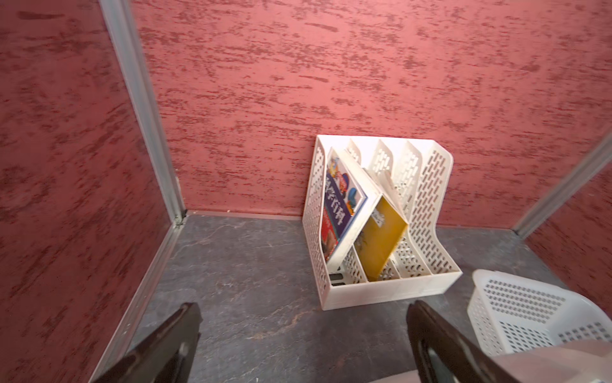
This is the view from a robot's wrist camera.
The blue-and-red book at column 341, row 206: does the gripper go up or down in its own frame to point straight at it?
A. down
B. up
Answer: A.
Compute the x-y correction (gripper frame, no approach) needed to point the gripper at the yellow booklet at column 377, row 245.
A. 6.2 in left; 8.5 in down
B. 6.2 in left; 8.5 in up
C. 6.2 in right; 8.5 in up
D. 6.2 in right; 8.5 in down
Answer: D.
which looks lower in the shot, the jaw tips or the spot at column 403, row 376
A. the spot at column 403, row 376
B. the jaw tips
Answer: A.
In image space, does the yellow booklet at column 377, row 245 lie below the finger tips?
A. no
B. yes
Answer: A.
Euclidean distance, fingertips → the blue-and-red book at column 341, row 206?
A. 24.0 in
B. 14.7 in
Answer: B.
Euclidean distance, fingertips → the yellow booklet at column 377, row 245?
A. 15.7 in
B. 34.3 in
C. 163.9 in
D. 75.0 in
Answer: A.
